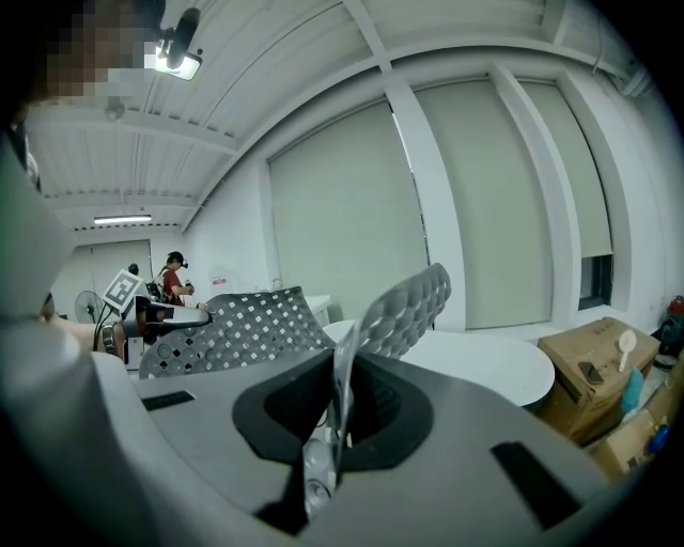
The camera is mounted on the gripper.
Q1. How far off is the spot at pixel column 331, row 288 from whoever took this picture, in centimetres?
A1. 154.0 centimetres

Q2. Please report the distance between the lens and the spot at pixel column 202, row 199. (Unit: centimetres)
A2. 237.4 centimetres

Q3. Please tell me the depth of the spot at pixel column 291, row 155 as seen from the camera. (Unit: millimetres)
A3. 1595 millimetres

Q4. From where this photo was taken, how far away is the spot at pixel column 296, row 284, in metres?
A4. 1.753 metres

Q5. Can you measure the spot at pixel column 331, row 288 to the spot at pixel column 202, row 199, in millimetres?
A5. 3109 millimetres

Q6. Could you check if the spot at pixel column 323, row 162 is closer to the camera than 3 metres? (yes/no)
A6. Yes

